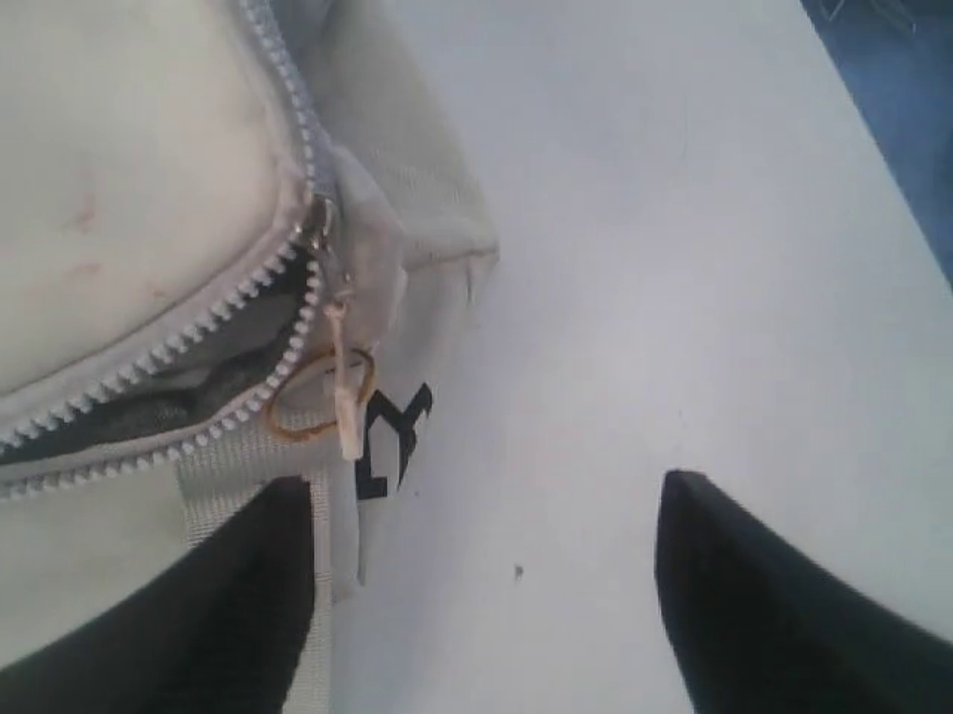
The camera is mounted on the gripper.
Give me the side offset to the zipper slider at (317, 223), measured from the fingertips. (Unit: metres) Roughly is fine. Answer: 0.03 metres to the left
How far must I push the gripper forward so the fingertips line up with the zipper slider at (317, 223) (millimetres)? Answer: around 51 millimetres
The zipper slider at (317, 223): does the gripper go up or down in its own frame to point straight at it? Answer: up
